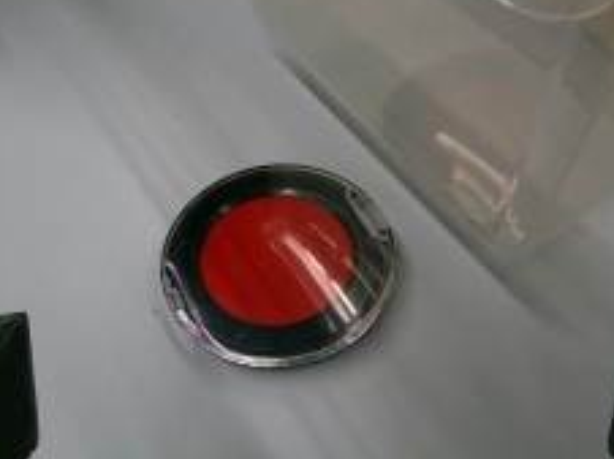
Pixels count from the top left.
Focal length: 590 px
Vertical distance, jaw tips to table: 3.9 centimeters
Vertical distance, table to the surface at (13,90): 0.0 centimeters
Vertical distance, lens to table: 14.0 centimeters
